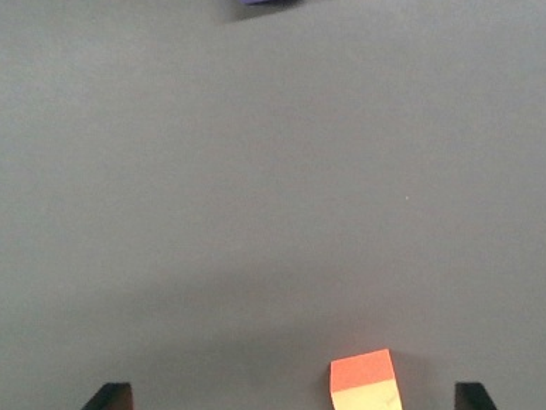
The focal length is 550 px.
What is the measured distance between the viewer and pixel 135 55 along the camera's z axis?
20.26 inches

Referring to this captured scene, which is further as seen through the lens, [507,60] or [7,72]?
[7,72]

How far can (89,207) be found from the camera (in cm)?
55.0

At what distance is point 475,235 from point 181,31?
1.099ft

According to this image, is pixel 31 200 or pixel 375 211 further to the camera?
pixel 31 200

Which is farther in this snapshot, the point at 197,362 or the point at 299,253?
the point at 197,362

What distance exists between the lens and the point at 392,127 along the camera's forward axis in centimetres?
50.2

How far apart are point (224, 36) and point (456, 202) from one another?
0.27 metres

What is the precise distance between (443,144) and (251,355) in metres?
0.28

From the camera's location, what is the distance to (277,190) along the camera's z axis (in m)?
0.53

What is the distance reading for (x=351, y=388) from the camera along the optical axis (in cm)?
50.1

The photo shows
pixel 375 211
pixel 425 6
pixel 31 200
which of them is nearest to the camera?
pixel 425 6

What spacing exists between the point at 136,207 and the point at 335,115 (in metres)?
0.21

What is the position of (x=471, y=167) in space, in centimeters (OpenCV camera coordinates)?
(18.7, -3.5, 50.1)

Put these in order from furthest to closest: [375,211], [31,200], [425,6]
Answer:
1. [31,200]
2. [375,211]
3. [425,6]

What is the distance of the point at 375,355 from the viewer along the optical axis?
0.54 metres

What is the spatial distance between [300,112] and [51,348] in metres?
0.36

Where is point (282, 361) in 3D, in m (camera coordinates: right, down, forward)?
(0.010, 0.160, 0.562)

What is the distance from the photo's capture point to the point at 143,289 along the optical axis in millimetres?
561

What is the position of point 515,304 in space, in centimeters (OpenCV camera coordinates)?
(24.1, 9.9, 52.3)

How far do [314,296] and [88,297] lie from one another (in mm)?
229

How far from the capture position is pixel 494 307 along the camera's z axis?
20.73 inches

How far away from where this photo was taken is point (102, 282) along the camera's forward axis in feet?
1.85
